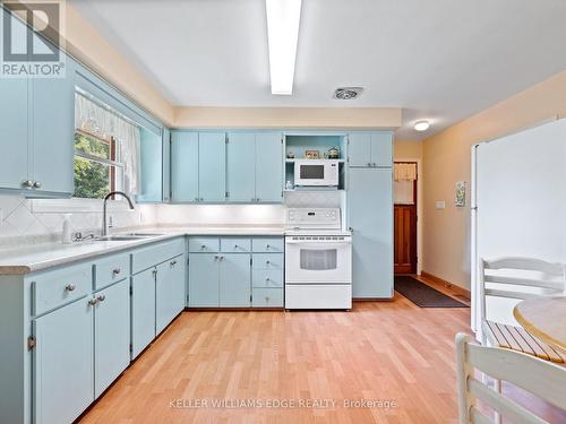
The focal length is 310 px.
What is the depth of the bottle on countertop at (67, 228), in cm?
217.2
